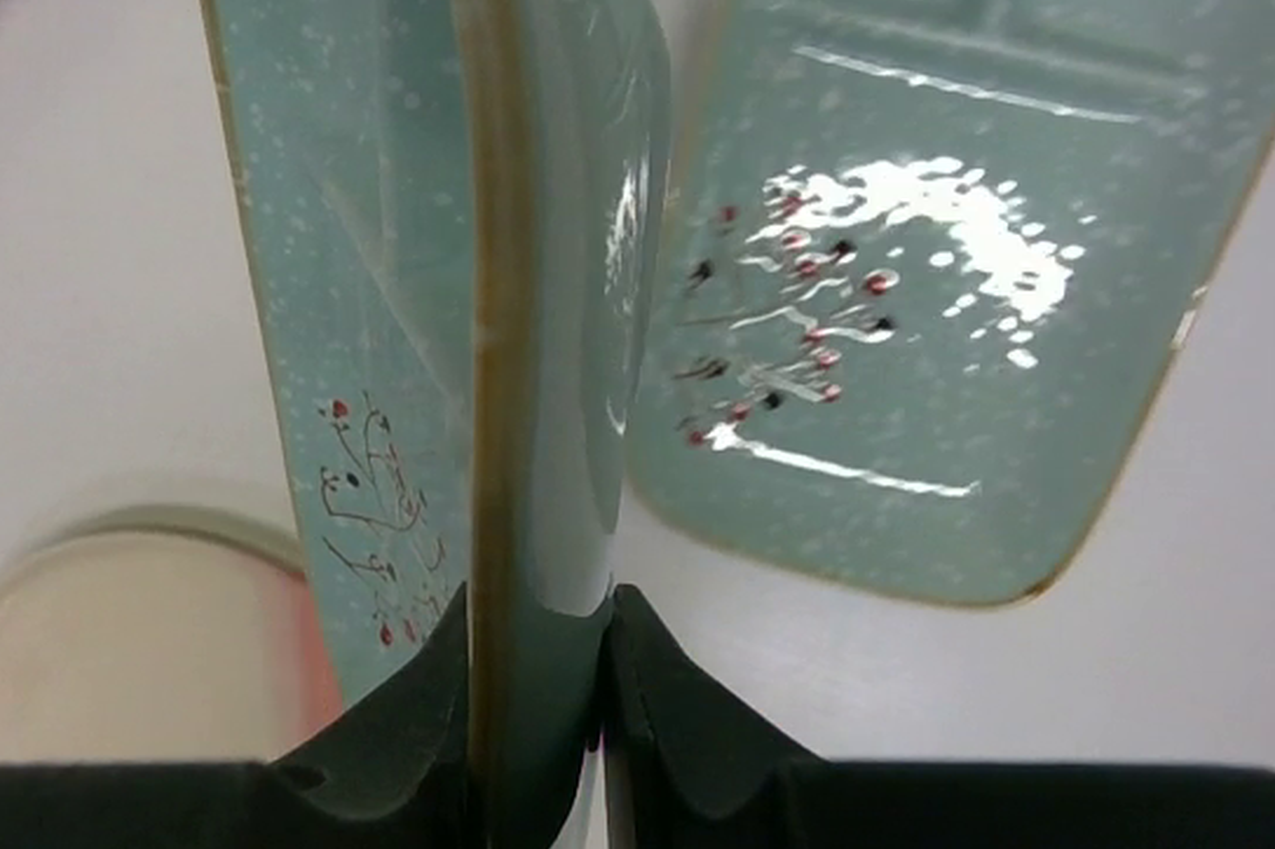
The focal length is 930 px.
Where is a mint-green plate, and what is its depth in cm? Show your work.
Position in the image: (994, 113)
Opposite edges: (699, 126), (1203, 283)
Span in pixels = sqrt((1203 - 699)^2 + (283 - 126)^2) = 528 px
Physical span ≈ 14.3 cm
Distance = focal length * physical span / span in pixels = 930 * 14.3 / 528 = 25.2 cm
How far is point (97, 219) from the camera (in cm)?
30.2
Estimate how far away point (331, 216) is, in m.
0.164
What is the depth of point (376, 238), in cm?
16.6
